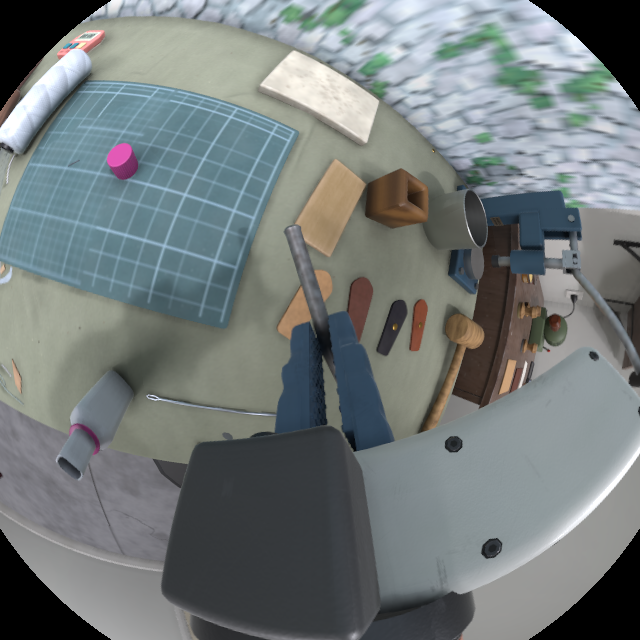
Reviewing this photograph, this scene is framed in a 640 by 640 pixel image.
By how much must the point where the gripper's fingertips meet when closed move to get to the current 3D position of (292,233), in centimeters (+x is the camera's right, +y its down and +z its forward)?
(-1.4, -5.9, -1.0)

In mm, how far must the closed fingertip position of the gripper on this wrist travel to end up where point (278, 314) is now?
93

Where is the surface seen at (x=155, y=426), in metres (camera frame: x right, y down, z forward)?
(-0.163, 0.105, 0.170)

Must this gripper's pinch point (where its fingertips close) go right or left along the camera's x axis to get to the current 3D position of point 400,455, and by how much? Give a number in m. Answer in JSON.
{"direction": "right", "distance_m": 0.020}

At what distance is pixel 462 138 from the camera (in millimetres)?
257

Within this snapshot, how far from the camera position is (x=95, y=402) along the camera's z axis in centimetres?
9.7

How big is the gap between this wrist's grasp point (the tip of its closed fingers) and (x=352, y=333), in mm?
32

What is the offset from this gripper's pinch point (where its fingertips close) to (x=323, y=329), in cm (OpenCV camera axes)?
(0.4, -0.4, -0.5)

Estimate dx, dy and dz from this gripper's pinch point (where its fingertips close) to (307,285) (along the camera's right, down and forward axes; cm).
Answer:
(-0.5, -2.9, -0.7)

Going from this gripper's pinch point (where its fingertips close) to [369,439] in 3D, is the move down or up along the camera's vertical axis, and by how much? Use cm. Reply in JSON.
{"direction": "down", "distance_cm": 2.5}

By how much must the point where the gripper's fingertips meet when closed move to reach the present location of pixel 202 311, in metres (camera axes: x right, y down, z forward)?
(-0.100, -0.016, 0.045)

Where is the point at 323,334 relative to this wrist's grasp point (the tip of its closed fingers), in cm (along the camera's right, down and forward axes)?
(0.4, -0.1, -0.5)

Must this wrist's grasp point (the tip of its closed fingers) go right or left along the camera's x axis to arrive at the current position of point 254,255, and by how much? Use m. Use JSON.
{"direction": "left", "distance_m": 0.058}

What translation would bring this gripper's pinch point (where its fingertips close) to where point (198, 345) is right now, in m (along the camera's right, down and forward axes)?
(-0.107, 0.014, 0.050)

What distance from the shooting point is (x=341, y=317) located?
4.81 inches

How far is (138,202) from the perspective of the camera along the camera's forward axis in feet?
0.45

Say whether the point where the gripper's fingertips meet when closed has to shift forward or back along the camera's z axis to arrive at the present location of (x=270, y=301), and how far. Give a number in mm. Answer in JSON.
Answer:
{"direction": "forward", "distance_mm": 77}

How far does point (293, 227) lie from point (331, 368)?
8.6 centimetres
